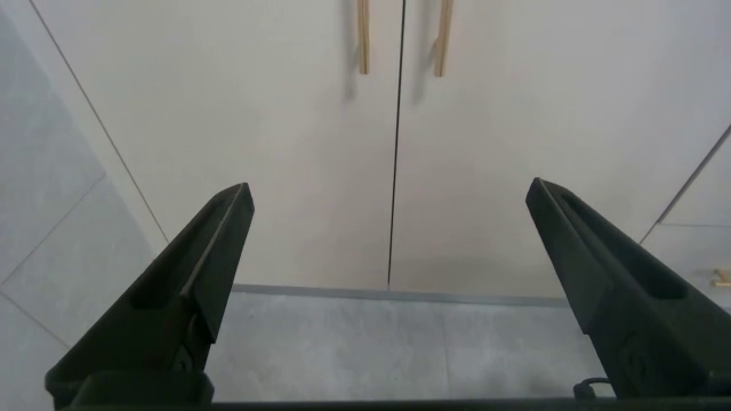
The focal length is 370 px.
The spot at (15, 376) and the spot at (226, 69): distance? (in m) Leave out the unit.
0.434
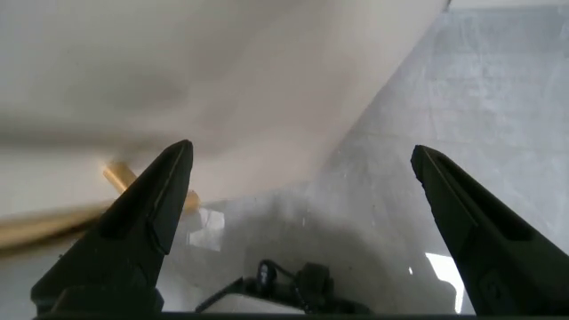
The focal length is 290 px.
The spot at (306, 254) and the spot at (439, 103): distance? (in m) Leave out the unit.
0.447
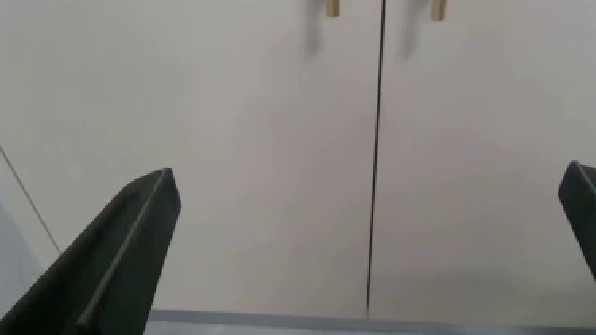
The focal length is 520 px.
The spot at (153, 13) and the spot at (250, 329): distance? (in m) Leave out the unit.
0.541
